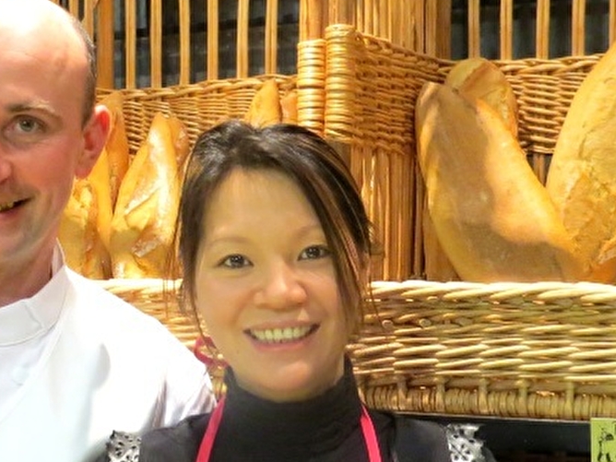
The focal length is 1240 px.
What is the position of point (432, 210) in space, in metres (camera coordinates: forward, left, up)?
(1.76, -0.18, 0.03)

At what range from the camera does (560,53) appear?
221 centimetres

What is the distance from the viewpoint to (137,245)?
189 centimetres

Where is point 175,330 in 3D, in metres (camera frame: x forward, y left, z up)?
(1.75, 0.19, -0.14)

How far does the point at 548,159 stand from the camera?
2031 millimetres

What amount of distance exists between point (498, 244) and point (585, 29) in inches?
25.3

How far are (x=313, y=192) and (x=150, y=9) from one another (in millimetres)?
1409

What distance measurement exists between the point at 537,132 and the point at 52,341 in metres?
1.01

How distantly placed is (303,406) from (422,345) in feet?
1.62

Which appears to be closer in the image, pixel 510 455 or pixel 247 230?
pixel 247 230

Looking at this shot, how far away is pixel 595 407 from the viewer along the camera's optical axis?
5.07ft

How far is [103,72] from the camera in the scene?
2.39 meters

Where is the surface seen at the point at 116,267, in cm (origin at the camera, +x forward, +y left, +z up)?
(191, 30, -6)

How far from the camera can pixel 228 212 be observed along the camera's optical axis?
3.71 feet

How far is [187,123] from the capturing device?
232 cm

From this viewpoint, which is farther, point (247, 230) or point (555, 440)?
point (555, 440)

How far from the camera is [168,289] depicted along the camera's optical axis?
5.67 feet

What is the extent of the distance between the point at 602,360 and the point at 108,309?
605 mm

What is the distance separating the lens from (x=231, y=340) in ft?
3.73

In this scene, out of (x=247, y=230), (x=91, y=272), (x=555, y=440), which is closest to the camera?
(x=247, y=230)

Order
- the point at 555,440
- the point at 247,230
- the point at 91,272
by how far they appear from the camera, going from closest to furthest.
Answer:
the point at 247,230, the point at 555,440, the point at 91,272

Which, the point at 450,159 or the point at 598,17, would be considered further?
the point at 598,17

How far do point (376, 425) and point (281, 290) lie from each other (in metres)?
0.20
